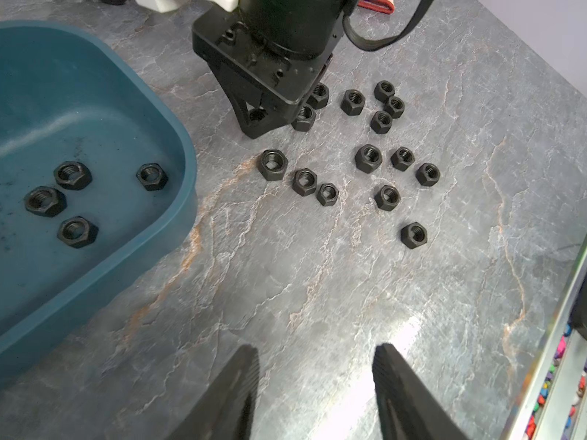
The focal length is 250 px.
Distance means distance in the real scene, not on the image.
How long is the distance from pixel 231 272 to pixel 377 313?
0.124 m

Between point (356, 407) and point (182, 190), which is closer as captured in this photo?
point (182, 190)

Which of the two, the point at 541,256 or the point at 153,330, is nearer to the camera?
the point at 153,330

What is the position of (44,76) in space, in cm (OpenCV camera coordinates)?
(-17.0, -9.3, 18.2)

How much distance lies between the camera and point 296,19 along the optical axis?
12.1 cm

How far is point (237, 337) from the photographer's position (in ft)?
0.602

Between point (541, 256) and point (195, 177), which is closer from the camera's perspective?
point (195, 177)

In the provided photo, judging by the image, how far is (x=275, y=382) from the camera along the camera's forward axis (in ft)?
0.583

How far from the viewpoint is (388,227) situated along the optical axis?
23.3cm

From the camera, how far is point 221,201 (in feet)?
0.709

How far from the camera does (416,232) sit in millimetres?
230

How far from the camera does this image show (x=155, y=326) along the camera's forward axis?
7.04 inches

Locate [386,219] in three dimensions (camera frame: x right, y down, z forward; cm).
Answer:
(9.2, -0.1, 23.6)

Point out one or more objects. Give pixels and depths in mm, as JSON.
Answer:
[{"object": "box", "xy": [71, 95], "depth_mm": 201}]

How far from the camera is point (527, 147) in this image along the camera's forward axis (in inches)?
12.04

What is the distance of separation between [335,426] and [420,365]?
0.081 m

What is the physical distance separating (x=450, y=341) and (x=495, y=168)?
0.208 m

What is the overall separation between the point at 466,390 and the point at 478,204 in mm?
174
